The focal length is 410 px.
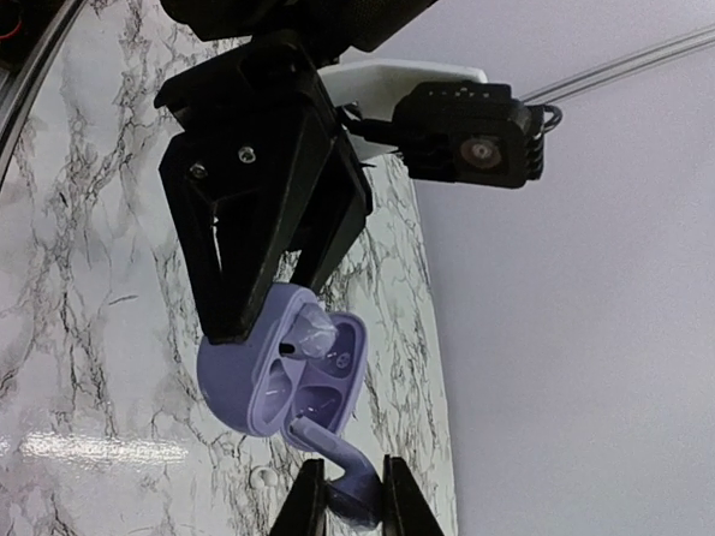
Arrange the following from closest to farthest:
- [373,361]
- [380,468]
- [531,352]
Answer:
[380,468] < [373,361] < [531,352]

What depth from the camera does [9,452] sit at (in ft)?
0.613

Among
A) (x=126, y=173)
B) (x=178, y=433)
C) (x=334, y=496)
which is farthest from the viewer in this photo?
(x=126, y=173)

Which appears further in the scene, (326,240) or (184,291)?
(184,291)

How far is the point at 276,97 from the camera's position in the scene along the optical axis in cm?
13.4

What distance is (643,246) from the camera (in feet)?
1.940

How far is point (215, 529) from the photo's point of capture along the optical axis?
0.972 ft

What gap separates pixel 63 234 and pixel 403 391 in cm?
50.0

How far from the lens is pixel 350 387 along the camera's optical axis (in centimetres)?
12.5

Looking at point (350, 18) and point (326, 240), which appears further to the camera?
point (350, 18)

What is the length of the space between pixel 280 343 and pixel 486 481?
0.685m

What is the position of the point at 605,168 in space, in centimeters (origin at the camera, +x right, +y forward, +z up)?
(46.2, 66.4, 18.4)

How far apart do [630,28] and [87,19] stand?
95.5 cm

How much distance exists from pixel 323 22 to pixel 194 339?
0.281 m

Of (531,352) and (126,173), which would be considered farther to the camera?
(531,352)

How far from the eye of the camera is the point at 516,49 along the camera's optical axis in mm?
793

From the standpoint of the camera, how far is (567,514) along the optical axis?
542 mm

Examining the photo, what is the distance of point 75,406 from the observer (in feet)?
0.786

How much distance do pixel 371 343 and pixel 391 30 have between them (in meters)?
0.450

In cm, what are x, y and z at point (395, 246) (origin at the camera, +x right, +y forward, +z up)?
(6.7, 72.3, 3.7)

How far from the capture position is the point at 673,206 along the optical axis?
0.570 meters

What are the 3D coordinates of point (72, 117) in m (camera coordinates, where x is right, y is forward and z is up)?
(-0.251, 0.290, 0.134)

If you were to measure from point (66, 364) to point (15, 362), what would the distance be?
1.61 inches
